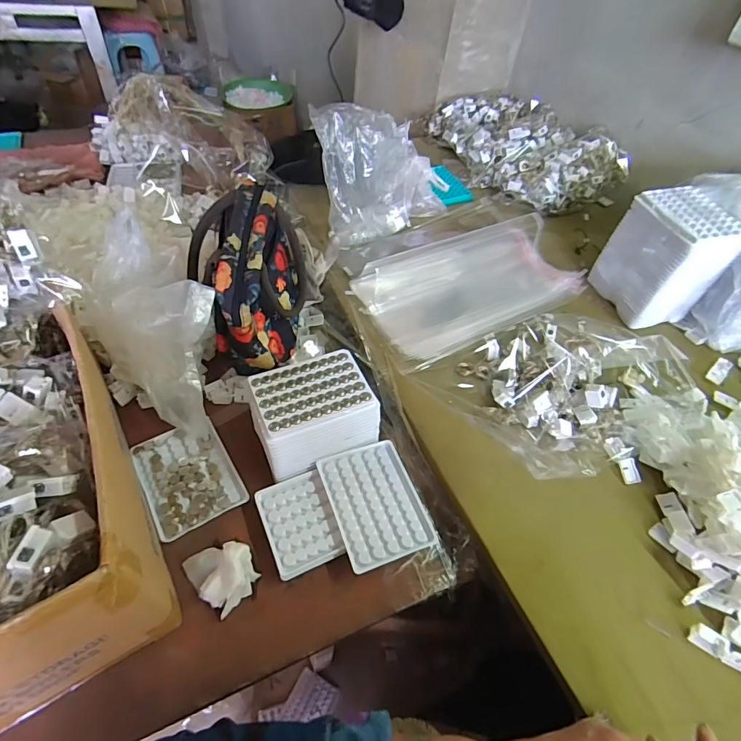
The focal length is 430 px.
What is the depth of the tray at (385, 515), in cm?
47.4
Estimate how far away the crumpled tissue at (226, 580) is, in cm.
41.4
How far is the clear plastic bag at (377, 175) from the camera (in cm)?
73.6
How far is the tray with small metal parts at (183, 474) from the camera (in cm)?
49.0
